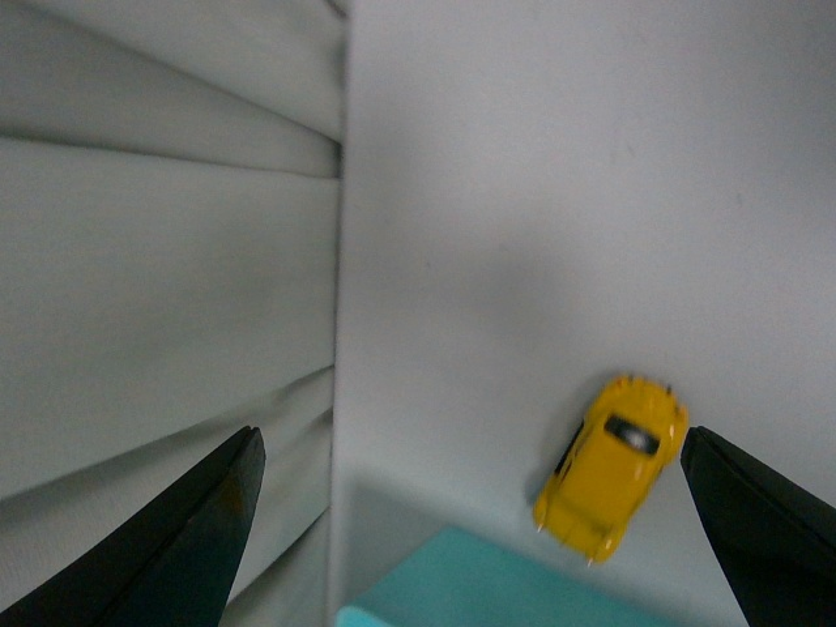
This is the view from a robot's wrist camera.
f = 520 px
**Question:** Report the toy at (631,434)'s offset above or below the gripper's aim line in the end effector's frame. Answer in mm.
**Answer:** down: 98

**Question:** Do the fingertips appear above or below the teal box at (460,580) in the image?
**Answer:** above

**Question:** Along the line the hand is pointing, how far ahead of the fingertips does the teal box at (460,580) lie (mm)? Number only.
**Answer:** 103

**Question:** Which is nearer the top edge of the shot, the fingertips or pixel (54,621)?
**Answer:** the fingertips

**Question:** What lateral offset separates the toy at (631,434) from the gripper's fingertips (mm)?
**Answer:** right: 91

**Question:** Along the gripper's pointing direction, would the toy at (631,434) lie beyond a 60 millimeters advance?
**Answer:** yep

